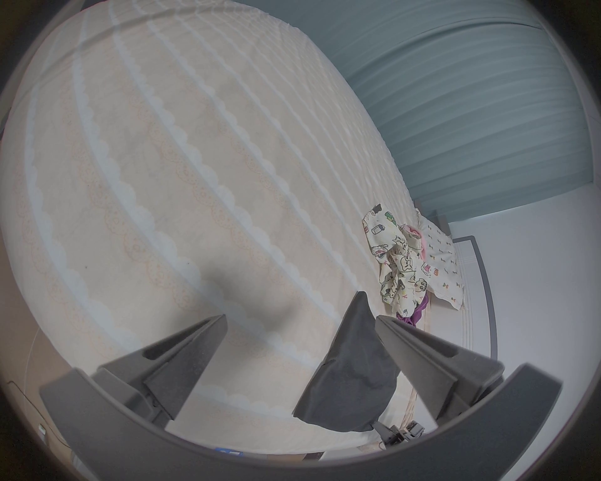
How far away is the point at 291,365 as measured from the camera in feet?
0.545

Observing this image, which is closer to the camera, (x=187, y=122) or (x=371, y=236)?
(x=187, y=122)

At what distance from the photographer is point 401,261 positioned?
340 mm

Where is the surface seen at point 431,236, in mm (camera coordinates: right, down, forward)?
(939, -26, 969)

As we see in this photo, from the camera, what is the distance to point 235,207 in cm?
16.1

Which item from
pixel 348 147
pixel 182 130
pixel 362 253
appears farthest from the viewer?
pixel 348 147

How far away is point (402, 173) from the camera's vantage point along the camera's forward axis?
50.81 inches

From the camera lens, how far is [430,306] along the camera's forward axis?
86.1 cm

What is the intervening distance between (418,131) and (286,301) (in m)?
1.583

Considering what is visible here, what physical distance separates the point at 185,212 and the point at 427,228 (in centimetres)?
136.3

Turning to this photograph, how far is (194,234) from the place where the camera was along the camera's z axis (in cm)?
12.9

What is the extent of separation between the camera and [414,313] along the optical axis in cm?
44.8

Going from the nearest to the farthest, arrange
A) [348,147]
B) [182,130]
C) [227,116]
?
[182,130] → [227,116] → [348,147]

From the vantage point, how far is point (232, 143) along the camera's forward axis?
17.0 centimetres

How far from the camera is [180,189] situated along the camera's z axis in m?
0.125

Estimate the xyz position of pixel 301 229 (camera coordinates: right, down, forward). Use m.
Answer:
(0.002, -0.016, 0.221)

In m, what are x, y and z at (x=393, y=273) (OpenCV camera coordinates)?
(0.235, 0.083, 0.372)

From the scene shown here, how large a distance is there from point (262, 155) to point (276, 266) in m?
0.146

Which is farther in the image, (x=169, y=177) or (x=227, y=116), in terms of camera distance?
(x=227, y=116)

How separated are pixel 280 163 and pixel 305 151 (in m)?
0.078

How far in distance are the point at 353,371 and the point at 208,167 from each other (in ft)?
1.195

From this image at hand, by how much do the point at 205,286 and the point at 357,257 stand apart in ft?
0.890
